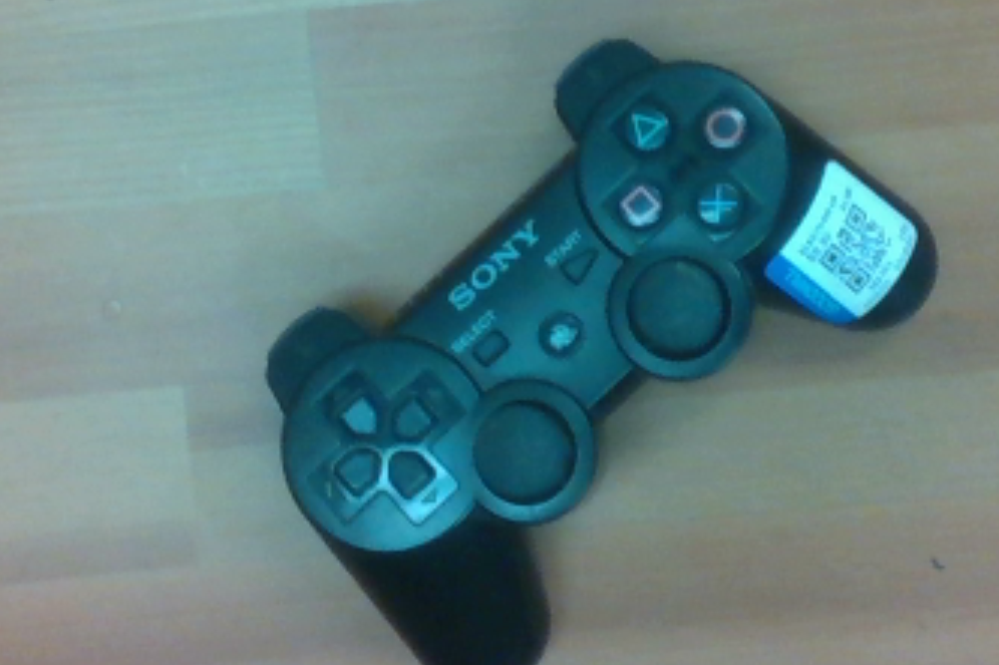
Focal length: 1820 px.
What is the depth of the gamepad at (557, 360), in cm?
39.3
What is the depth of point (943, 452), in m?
0.43
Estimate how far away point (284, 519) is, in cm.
43.2
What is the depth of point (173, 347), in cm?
43.2
